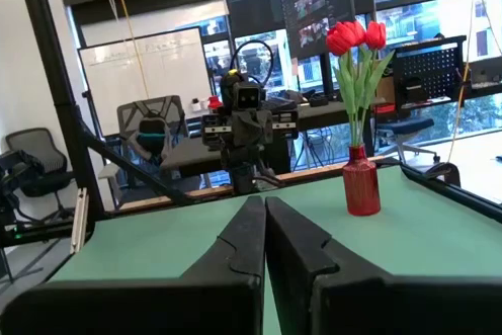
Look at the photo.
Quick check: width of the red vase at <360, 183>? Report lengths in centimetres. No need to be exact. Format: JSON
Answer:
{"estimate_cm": 6}
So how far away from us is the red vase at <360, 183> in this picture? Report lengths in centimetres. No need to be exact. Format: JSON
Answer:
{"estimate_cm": 59}
